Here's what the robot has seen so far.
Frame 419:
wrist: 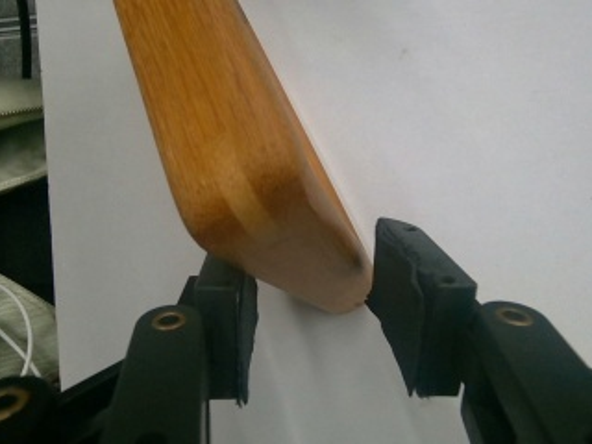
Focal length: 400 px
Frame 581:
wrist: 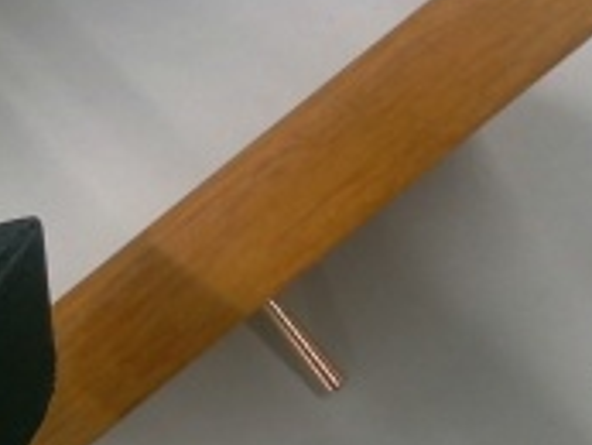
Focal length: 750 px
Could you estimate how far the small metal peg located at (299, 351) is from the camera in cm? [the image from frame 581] 21.7cm.
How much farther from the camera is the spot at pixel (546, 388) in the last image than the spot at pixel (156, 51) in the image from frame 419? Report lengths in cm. 14.3cm.
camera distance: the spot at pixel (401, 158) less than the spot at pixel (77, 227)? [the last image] Yes.
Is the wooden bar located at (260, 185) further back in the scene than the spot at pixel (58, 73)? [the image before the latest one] No.
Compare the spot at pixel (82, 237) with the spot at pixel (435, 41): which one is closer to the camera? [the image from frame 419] The spot at pixel (82, 237).
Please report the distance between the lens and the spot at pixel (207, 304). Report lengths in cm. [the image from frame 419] 7.2cm.
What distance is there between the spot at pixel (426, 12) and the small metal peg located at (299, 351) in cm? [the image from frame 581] 12.6cm.
